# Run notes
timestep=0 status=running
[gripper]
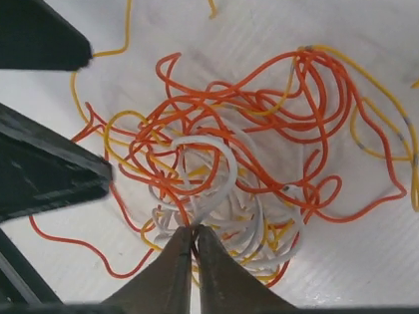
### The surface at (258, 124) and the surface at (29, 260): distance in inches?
~7.3 inches

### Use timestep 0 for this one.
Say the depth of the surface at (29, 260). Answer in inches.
~10.2 inches

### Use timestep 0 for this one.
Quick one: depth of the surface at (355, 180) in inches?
~6.9 inches

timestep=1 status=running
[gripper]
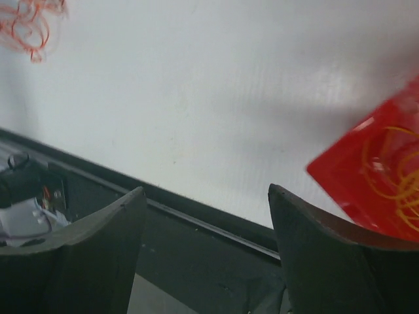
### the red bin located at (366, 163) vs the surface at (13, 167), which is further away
the surface at (13, 167)

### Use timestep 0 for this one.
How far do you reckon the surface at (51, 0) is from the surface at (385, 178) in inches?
~8.2 inches

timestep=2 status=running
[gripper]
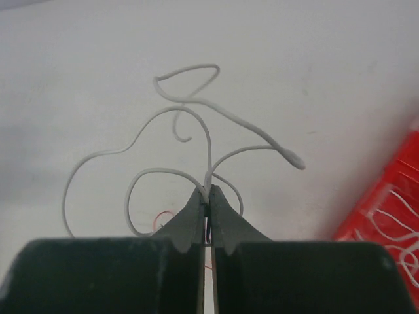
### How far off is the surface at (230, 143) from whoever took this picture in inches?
~16.6 inches

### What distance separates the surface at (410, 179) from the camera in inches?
~11.1 inches

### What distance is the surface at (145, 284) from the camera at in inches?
~1.2 inches

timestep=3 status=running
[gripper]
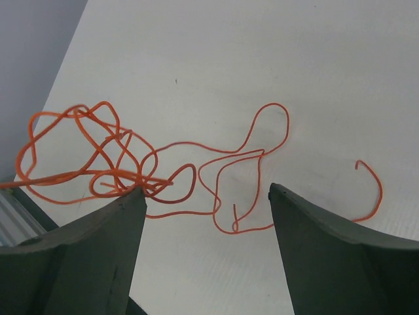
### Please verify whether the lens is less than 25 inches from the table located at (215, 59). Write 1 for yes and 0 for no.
1

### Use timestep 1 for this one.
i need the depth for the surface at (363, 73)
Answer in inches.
~7.4 inches

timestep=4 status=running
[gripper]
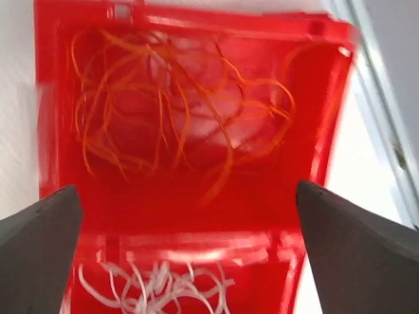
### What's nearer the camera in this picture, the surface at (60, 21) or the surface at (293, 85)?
the surface at (60, 21)

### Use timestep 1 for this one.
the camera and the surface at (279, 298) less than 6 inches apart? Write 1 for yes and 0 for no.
0

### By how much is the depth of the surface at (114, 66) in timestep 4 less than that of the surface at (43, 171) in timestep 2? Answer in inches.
10.8 inches

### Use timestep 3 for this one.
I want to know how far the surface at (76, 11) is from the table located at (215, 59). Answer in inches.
~16.0 inches

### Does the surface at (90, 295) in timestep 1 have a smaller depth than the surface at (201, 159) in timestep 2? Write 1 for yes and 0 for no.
1

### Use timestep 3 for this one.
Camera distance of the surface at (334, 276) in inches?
~2.9 inches

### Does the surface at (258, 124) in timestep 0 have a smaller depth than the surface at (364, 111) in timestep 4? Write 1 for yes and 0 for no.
1

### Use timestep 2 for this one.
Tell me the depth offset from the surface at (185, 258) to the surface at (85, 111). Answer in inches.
~18.3 inches

